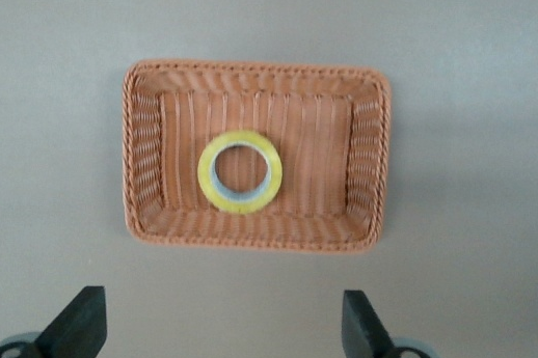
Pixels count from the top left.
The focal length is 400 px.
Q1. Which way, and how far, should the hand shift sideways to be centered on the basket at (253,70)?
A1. 0.6in right to line up with the basket.

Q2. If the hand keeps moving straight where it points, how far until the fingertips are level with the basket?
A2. Roughly 14.4in.

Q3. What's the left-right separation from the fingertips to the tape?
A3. 1.8in left or so.

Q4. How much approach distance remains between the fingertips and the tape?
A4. 15.1in ahead.

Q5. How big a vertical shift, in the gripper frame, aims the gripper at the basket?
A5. Approximately 5.8in up.

